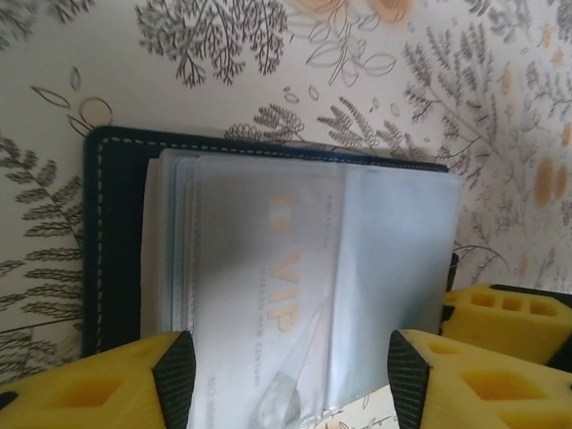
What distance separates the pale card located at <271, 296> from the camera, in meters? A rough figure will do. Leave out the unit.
0.12
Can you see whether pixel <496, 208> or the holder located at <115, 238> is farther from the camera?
pixel <496, 208>
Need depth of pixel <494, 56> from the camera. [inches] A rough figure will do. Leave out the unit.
8
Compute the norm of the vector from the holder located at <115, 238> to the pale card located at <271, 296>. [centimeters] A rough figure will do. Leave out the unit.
5
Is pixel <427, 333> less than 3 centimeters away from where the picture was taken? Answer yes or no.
no
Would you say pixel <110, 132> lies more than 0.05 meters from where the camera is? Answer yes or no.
yes
